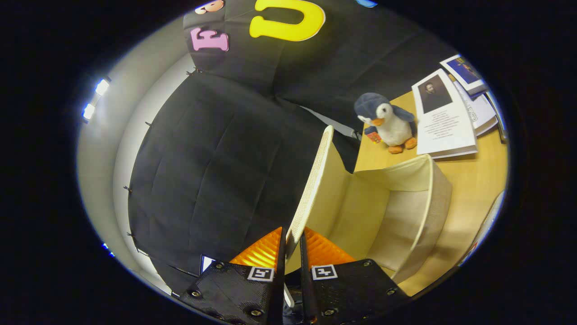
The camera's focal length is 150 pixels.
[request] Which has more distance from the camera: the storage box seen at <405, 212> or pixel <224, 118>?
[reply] Pixel <224, 118>
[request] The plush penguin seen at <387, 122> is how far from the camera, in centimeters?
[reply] Approximately 32.4 centimeters
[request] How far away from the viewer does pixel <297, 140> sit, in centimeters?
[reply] Approximately 101.1 centimeters
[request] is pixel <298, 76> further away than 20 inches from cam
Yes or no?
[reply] Yes
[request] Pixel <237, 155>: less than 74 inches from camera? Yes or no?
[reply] Yes
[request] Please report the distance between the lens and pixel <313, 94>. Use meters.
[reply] Approximately 0.825 meters
